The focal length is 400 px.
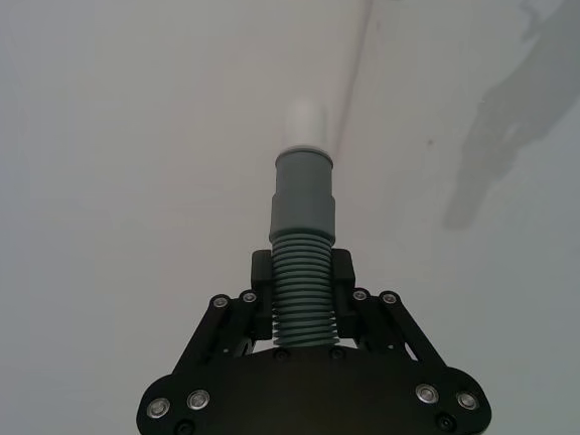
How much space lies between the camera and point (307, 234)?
15.9 centimetres

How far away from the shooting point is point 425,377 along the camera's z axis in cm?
10.3

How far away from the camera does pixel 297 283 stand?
0.151 meters

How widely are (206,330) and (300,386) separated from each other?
0.043m

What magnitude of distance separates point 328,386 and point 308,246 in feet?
0.213

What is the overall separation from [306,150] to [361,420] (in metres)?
0.110

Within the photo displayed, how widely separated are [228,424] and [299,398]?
0.018 meters

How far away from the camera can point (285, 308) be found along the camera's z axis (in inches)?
5.82

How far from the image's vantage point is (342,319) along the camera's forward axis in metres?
0.142

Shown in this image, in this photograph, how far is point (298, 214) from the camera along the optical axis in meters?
0.161

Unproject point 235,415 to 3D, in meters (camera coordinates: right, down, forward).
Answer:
(-0.013, 0.047, 0.094)

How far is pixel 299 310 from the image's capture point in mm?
147

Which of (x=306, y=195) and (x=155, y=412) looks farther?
(x=306, y=195)

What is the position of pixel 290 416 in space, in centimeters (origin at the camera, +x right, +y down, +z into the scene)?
(0.0, 4.7, 9.3)

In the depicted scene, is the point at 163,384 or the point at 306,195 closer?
the point at 163,384

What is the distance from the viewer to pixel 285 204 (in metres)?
0.164

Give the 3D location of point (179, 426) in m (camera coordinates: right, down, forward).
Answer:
(-0.026, 0.049, 0.093)

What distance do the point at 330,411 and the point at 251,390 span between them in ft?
0.067

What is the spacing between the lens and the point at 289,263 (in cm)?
15.4
